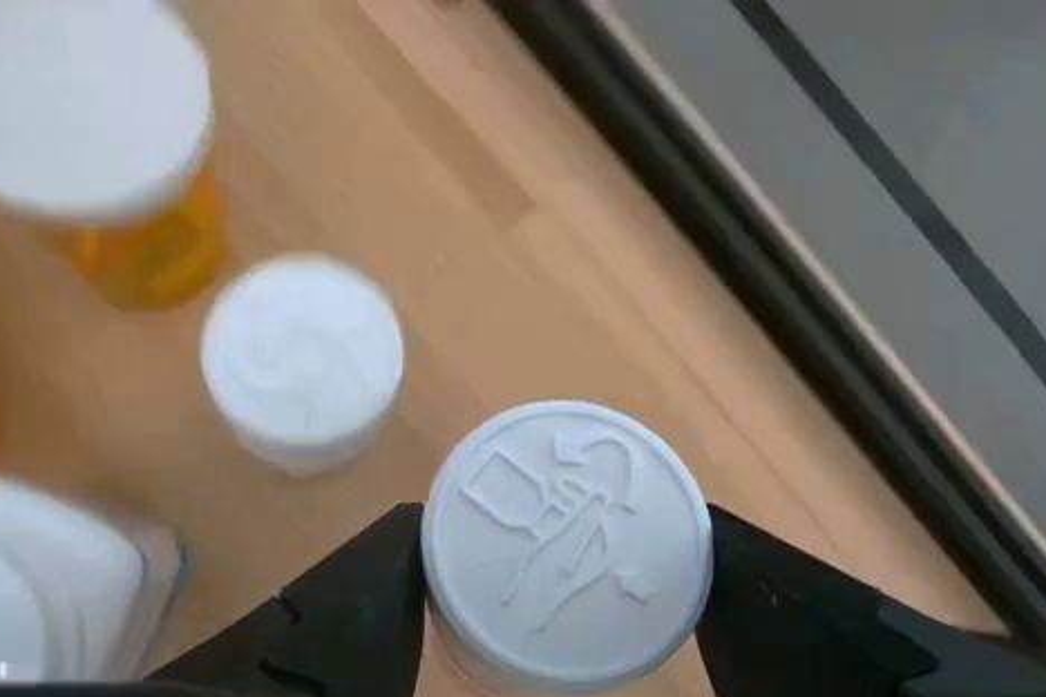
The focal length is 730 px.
width of the white cap at pixel (566, 543) = 3.8 cm
